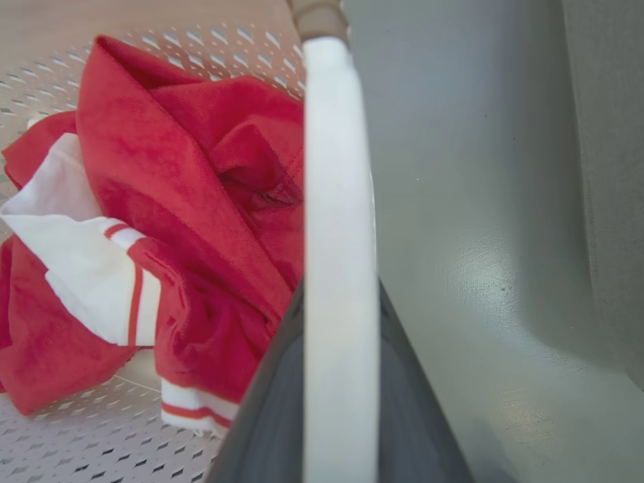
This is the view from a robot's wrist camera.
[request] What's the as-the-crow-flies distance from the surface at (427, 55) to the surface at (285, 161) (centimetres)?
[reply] 11
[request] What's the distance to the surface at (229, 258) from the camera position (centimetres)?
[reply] 15
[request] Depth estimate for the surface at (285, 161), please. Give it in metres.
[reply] 0.18
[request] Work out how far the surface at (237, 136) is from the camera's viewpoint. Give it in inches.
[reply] 7
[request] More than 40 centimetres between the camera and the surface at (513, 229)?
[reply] Nope
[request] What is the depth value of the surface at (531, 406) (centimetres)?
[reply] 20
